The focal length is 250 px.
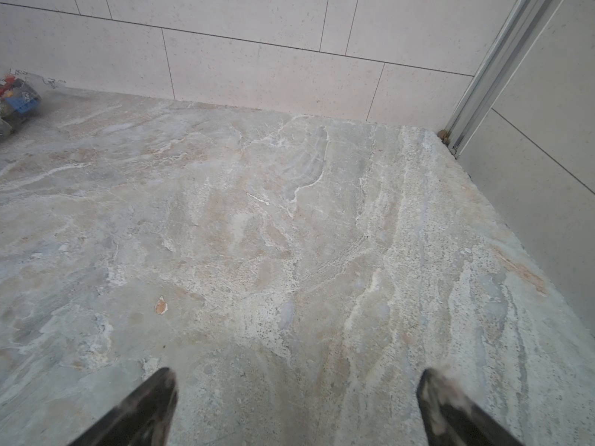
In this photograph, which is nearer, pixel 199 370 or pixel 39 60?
pixel 199 370

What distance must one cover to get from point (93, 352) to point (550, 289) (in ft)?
1.208

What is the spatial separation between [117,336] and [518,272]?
337mm

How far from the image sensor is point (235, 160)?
292 millimetres

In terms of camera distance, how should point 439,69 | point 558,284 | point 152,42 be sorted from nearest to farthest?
point 558,284, point 152,42, point 439,69

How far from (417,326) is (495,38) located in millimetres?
406

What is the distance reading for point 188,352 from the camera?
0.496 feet

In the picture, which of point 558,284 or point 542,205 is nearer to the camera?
point 558,284

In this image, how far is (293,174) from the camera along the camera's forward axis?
29.0 centimetres

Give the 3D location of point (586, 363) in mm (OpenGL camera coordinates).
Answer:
(219, -100, -189)

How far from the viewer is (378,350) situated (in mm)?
170

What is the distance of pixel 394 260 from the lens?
227mm

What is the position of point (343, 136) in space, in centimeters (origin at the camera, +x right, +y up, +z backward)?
(6.5, 11.3, -36.8)

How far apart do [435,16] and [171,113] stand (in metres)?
0.367

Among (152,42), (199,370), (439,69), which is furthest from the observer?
(439,69)

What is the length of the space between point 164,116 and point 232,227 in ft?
0.680

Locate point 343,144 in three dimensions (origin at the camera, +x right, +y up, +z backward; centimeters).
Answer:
(6.1, 9.9, -35.3)

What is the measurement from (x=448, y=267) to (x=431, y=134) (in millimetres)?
261

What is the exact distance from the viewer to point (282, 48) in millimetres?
365

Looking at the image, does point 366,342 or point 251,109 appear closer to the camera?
point 366,342

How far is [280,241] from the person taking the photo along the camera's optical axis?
22.2 centimetres

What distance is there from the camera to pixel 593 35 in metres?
0.290

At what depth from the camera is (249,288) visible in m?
0.187
